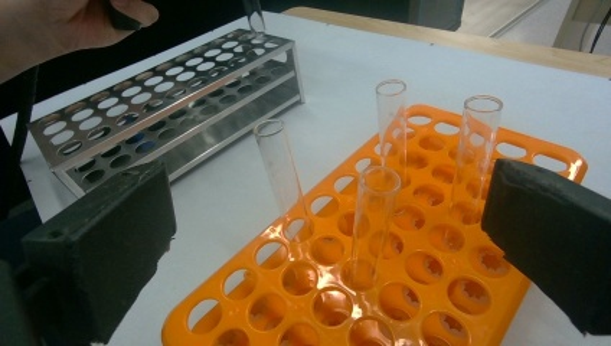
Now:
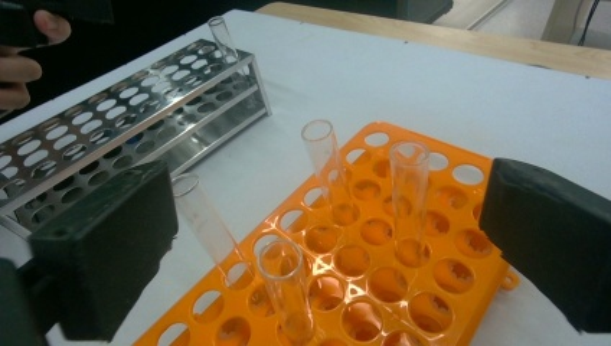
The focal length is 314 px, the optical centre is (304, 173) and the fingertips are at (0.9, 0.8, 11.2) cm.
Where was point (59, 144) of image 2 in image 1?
[85, 125]
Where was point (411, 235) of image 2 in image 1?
[465, 199]
